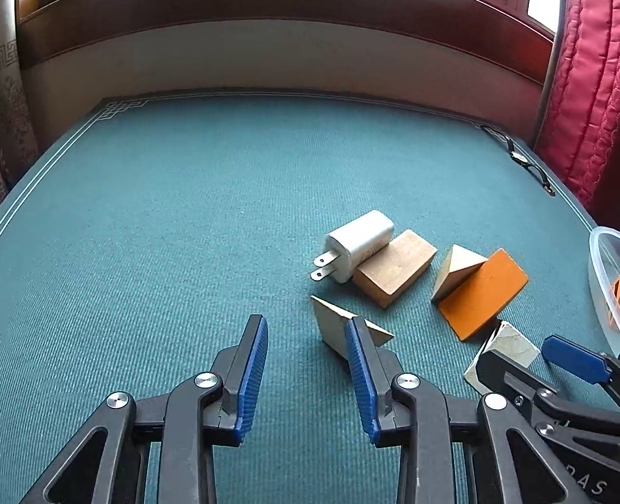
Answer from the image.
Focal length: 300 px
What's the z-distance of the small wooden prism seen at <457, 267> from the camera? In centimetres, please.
About 16.4 centimetres.

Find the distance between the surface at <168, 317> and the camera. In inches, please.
It's about 6.1 inches away.

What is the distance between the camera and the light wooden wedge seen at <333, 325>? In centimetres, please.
Its depth is about 14.0 centimetres.

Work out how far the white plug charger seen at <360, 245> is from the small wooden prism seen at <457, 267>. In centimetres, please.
Approximately 6.1 centimetres.

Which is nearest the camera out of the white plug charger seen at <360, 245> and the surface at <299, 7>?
The white plug charger seen at <360, 245>.

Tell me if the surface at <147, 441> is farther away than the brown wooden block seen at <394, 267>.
nope

